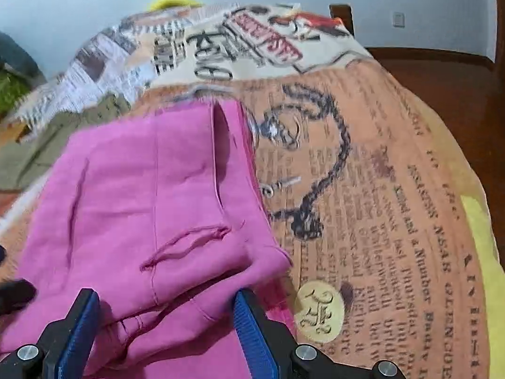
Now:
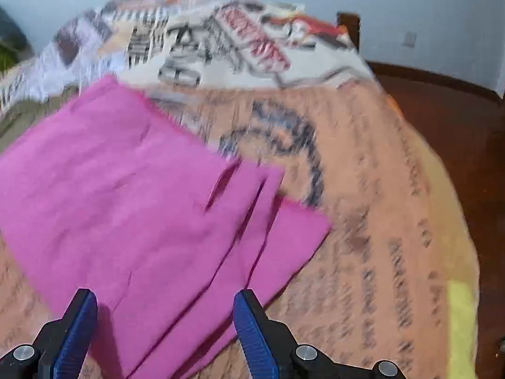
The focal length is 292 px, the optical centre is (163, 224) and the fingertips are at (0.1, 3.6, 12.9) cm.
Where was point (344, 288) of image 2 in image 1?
[383, 200]
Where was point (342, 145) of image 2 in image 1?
[357, 107]
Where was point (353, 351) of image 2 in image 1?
[402, 237]
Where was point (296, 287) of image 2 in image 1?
[348, 204]
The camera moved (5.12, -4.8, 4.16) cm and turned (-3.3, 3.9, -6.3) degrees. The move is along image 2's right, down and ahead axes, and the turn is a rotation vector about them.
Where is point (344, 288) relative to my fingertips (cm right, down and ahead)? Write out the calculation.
Match in image 1: (383, 200)
Lens distortion: too large to triangulate
Estimated depth ≈ 14.1 cm
Right of the camera ≈ 10.3 cm
Down from the camera ≈ 3.6 cm
From the fingertips = (right, down, depth) - fingertips = (10.3, 3.6, 14.1) - (0.1, 3.6, 12.9) = (10.2, 0.0, 1.2) cm
Between the fingers? no
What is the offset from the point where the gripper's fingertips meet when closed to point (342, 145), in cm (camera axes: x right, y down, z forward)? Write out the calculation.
Match in image 1: (357, 107)
Lens distortion: too large to triangulate
Estimated depth ≈ 19.4 cm
Right of the camera ≈ 14.2 cm
Down from the camera ≈ -6.3 cm
From the fingertips = (right, down, depth) - fingertips = (14.2, -6.3, 19.4) - (0.1, 3.6, 12.9) = (14.1, -9.9, 6.5) cm
Between the fingers? no
